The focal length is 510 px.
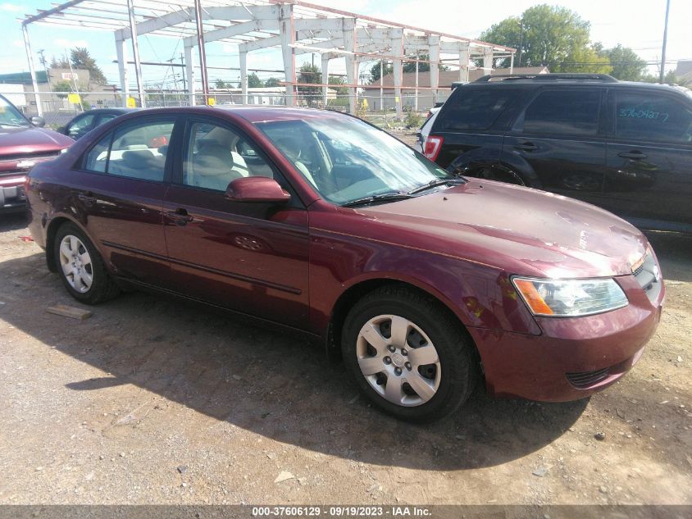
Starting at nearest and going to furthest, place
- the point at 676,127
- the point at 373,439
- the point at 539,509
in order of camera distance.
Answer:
the point at 539,509 < the point at 373,439 < the point at 676,127

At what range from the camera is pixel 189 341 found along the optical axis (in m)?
3.75

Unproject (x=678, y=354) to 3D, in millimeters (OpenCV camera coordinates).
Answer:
(2270, 650, 3457)

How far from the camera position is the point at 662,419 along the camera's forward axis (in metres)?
2.78

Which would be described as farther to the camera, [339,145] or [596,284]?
[339,145]

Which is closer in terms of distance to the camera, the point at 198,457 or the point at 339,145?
the point at 198,457

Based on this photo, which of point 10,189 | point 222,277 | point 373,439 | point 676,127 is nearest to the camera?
point 373,439

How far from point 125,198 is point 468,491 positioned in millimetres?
3030

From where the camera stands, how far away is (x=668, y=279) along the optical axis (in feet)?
15.9

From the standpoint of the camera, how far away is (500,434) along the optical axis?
2.69 meters

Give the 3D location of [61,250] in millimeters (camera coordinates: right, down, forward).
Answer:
(-2490, -79, 4431)

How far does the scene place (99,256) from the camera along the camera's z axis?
4.12m

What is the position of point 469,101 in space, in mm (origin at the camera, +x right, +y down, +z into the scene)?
(1519, -1949, 6232)

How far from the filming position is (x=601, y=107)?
551 centimetres

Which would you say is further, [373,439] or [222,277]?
[222,277]

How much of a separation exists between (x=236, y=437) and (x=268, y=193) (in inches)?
52.6

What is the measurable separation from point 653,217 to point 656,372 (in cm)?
267

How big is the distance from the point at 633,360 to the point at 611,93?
3963 millimetres

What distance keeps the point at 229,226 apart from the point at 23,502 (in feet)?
5.68

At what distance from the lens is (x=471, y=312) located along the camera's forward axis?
2391 millimetres

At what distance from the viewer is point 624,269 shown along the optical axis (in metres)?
2.59

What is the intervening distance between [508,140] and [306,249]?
389 cm

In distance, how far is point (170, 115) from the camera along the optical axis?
12.0 feet
